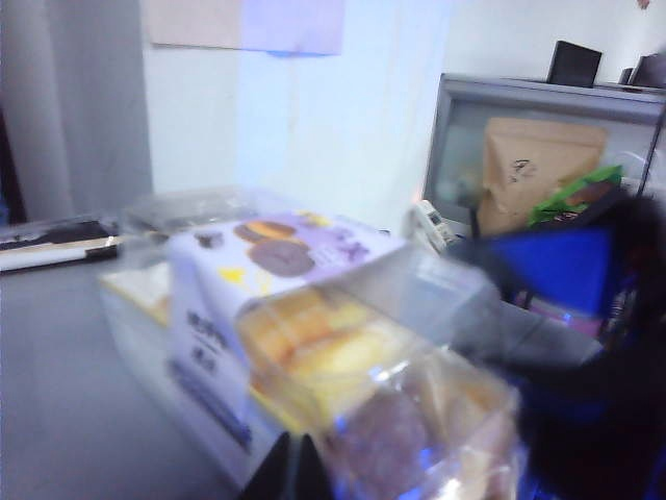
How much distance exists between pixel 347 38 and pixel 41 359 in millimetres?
585

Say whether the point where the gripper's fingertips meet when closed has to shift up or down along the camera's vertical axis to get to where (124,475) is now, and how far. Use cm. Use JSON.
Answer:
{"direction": "down", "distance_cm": 2.6}

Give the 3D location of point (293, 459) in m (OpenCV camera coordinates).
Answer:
(-0.009, 0.041, 0.093)

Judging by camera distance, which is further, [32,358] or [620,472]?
[32,358]

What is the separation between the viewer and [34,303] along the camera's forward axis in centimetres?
21.5

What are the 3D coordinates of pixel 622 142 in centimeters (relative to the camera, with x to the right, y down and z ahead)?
(50.3, -19.5, 85.1)

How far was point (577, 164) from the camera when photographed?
81.8 centimetres

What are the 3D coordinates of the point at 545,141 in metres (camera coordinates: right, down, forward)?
(0.370, -0.199, 0.860)

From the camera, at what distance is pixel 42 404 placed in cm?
15.8

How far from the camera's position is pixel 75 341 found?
0.632ft

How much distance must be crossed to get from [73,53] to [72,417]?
1.611 feet

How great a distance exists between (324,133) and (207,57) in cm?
21.6

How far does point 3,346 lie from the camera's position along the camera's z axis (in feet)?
0.604

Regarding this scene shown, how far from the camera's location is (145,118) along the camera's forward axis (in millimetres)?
460

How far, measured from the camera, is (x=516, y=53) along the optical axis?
1474mm

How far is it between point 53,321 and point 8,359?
29mm

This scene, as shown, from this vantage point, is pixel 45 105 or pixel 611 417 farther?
pixel 45 105

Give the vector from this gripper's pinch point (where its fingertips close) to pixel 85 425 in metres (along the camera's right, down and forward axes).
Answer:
(-0.072, 0.018, 0.057)

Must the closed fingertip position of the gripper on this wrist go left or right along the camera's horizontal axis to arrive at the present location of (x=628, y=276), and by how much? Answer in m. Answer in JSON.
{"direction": "right", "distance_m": 0.124}

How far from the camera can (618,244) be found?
7.36 inches

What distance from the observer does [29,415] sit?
153 mm

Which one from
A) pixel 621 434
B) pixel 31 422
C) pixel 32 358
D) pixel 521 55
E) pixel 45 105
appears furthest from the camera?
pixel 521 55

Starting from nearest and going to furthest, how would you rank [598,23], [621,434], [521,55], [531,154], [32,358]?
[621,434], [32,358], [531,154], [521,55], [598,23]

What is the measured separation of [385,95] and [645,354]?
2.303 feet

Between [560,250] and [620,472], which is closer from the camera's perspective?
[620,472]

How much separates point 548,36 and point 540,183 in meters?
1.067

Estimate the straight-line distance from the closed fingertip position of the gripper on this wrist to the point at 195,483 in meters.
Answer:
0.059
